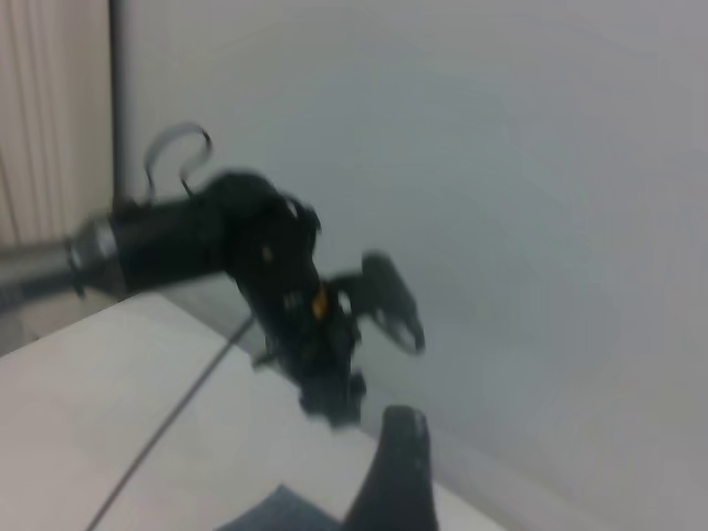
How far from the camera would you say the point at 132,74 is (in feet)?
3.34

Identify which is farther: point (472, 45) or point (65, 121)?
point (65, 121)

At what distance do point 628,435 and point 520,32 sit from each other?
0.46m

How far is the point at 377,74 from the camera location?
765 millimetres

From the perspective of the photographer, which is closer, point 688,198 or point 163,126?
point 688,198

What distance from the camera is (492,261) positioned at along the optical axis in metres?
0.78

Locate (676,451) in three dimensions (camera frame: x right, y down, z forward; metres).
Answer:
(0.362, 0.198, 0.748)

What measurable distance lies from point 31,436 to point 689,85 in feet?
2.76

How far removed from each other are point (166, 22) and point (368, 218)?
392mm

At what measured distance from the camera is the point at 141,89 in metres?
1.02

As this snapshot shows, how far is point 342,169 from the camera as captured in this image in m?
0.85

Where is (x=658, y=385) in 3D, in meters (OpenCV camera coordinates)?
(0.332, 0.121, 0.726)

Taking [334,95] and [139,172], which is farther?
[139,172]

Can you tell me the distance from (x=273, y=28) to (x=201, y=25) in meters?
0.12

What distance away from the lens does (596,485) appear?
83.2 centimetres

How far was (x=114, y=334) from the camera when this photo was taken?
103.5cm

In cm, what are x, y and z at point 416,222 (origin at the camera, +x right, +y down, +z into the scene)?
(8.4, -6.1, 82.1)

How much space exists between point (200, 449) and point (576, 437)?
0.48 meters

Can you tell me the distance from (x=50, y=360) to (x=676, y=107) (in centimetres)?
85.6

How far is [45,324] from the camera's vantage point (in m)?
1.11

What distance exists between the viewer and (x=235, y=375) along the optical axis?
3.355 ft
